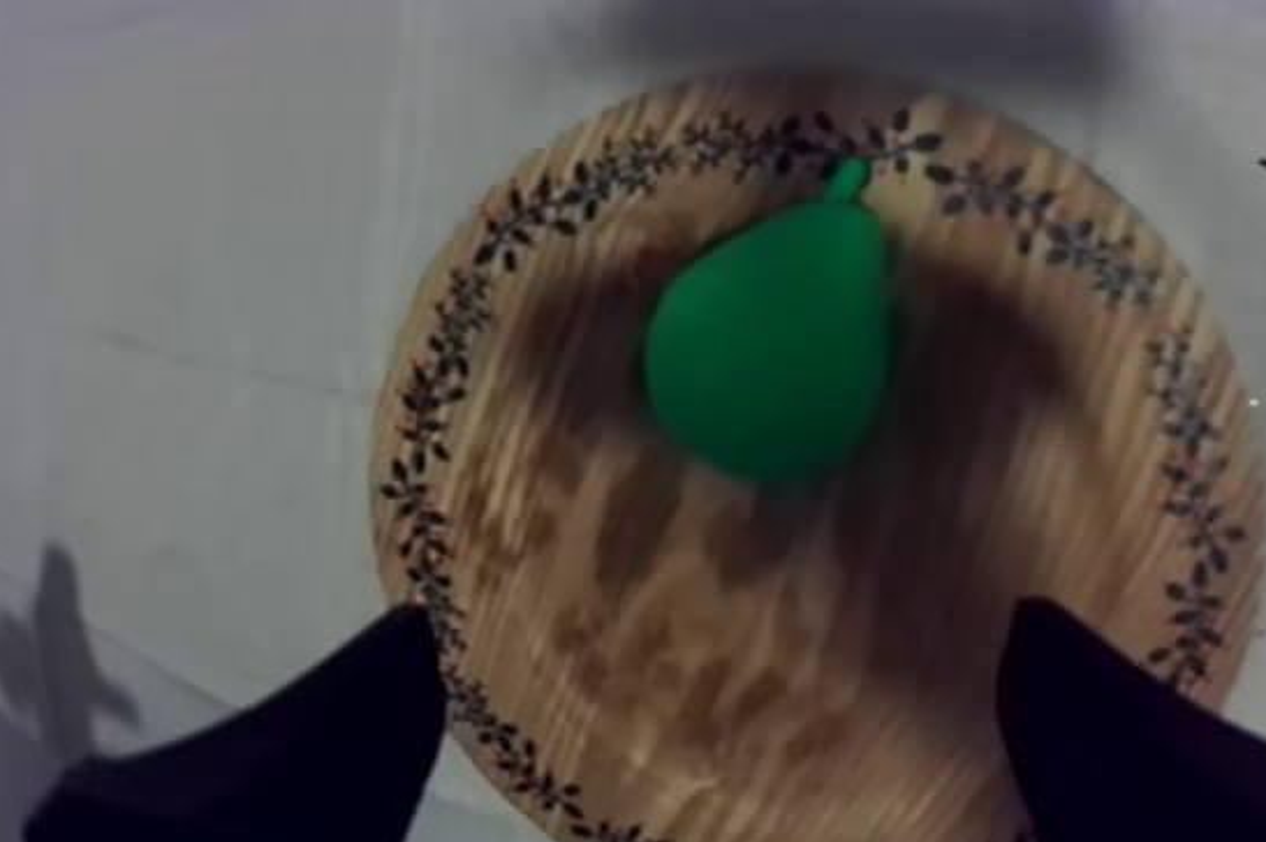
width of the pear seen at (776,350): 6.8 cm.
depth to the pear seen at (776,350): 23.3 cm.
